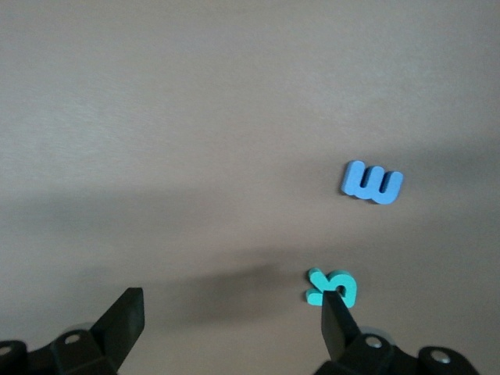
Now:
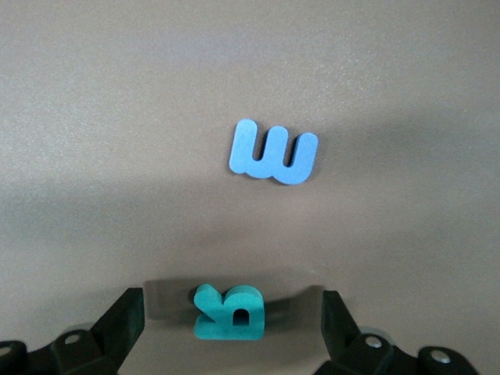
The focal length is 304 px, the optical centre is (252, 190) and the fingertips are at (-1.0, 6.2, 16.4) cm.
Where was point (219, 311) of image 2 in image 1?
[326, 286]
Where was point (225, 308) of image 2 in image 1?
[331, 284]
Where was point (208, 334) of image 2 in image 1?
[316, 302]
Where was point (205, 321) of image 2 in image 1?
[315, 292]
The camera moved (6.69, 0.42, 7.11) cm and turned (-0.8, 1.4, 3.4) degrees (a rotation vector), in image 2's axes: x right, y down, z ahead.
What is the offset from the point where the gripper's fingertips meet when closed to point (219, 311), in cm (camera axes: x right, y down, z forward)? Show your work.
Same point in image 1: (326, 286)
Lens distortion: small
Corrected for the turn = (326, 286) rotated by (0.8, -1.4, -3.4) degrees = (323, 277)
Shift in x = 323 − 219 = 104 px
Pixels from centre = 323 − 252 = 71 px
Depth = (focal length × move right − pixels from centre × move ahead) ÷ shift = (304 × 6.69 − 71 × 7.11) ÷ 104 = (2033.76 − 504.81) ÷ 104 = 1528.95 ÷ 104 = 14.7 cm
Right of the camera = (x − centre x) × depth ÷ focal length = (219 − 252) × 14.7 ÷ 304 = -1.6 cm
Down from the camera = (y − centre y) × depth ÷ focal length = (311 − 190) × 14.7 ÷ 304 = 5.9 cm
Offset = (right, down, depth) − fingertips = (-1.6, 5.9, 14.7) − (-1.0, 6.2, 16.4) = (-0.6, -0.3, -1.7) cm
Between the fingers? yes
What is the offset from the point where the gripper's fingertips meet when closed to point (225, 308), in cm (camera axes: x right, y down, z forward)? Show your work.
Same point in image 1: (331, 284)
Lens distortion: small
Corrected for the turn = (331, 284) rotated by (0.8, -1.4, -3.4) degrees = (328, 274)
Shift in x = 328 − 225 = 103 px
Pixels from centre = 328 − 252 = 76 px
Depth = (focal length × move right − pixels from centre × move ahead) ÷ shift = (304 × 6.69 − 76 × 7.11) ÷ 103 = (2033.76 − 540.36) ÷ 103 = 1493.4 ÷ 103 = 14.5 cm
Right of the camera = (x − centre x) × depth ÷ focal length = (225 − 252) × 14.5 ÷ 304 = -1.3 cm
Down from the camera = (y − centre y) × depth ÷ focal length = (308 − 190) × 14.5 ÷ 304 = 5.6 cm
Offset = (right, down, depth) − fingertips = (-1.3, 5.6, 14.5) − (-1.0, 6.2, 16.4) = (-0.3, -0.6, -1.9) cm
Between the fingers? yes
